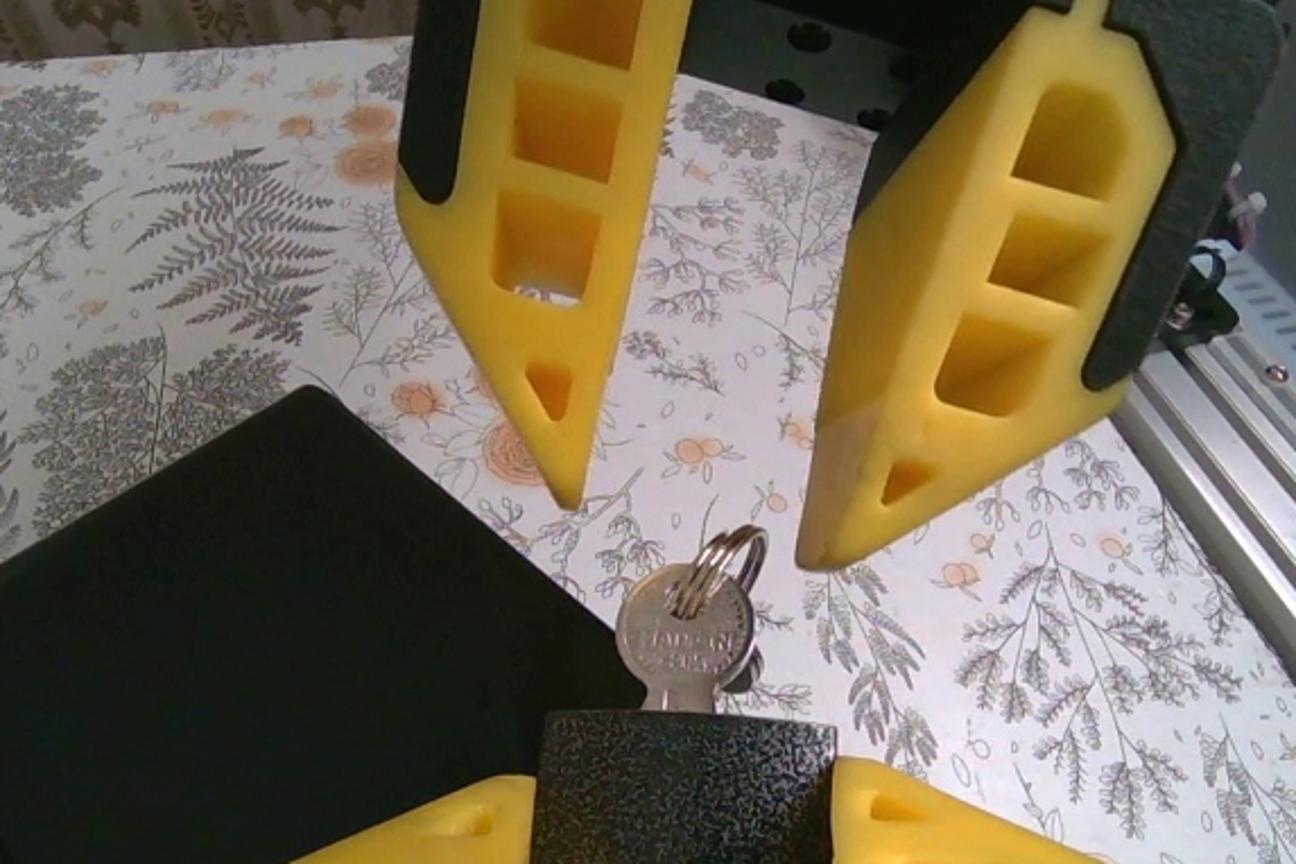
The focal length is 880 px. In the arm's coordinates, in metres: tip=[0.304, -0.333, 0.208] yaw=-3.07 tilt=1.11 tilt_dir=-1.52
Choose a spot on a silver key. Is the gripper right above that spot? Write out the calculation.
Silver key: at (684, 661)
Going straight down, the gripper lands at: (676, 816)
Error right in the picture ≈ 0.001 m
Error up in the picture ≈ 0.016 m
Picture right, in the arm's axes = (cos(yaw), sin(yaw)) = (cos(-3.07), sin(-3.07)) = (-0.997, -0.072)
Picture up, in the arm's axes = (-sin(yaw), cos(yaw)) = (0.072, -0.997)
Move = error right × picture right + error up × picture up = 0.001 × (-0.997, -0.072) + 0.016 × (0.072, -0.997) = (0.000, -0.016) m
Target = tip + move = (0.304, -0.333) + (0.000, -0.016) = (0.304, -0.349) m
Length of the move = √(0.000² + (-0.016)²) = 0.016 m
Lined up (within 0.02 m)? 0.016 < 0.02, so yes
